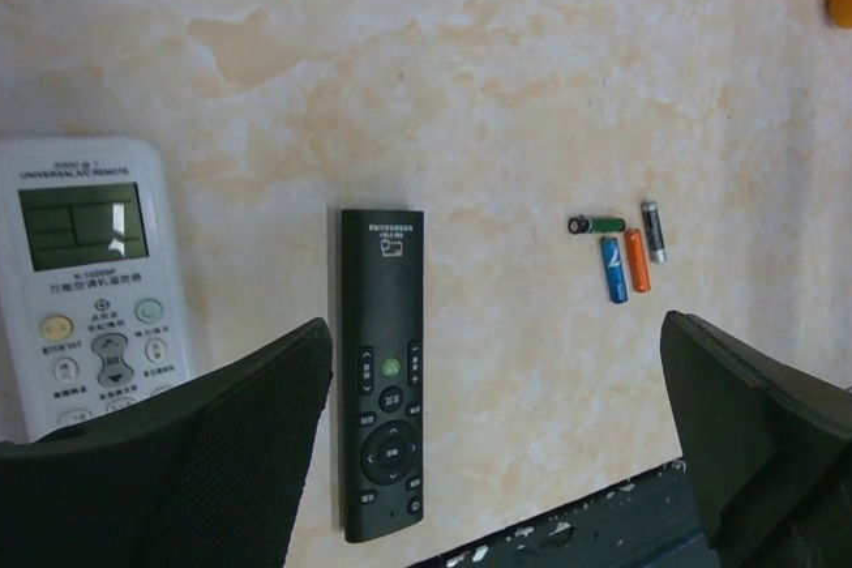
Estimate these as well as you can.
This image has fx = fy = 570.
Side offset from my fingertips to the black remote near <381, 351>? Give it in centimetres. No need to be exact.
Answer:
5 centimetres to the left, approximately.
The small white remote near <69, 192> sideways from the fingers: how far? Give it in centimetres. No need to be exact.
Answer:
Should be 14 centimetres to the left.
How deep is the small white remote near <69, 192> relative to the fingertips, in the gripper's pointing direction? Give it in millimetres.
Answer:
Something like 46 millimetres.
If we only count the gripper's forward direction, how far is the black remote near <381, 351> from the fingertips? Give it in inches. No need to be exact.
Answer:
About 2 inches along the axis.
